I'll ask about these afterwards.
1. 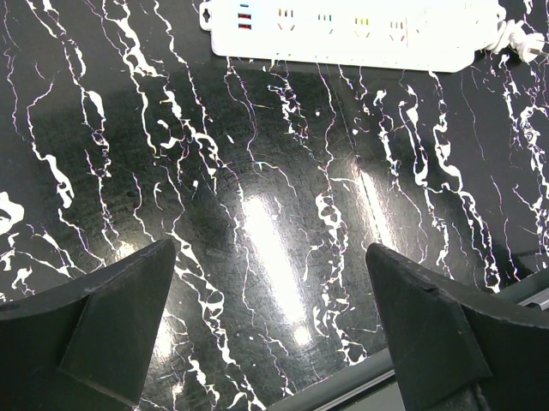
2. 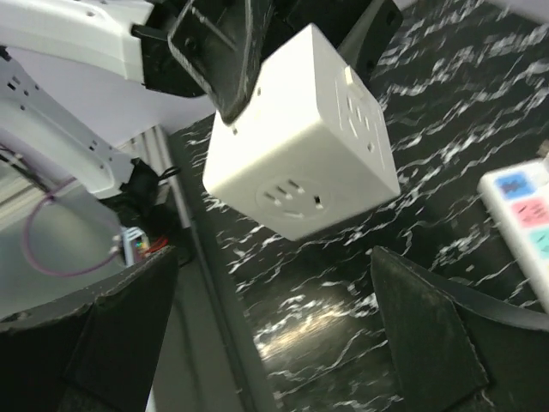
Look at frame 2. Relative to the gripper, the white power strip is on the right.
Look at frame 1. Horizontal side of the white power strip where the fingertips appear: left
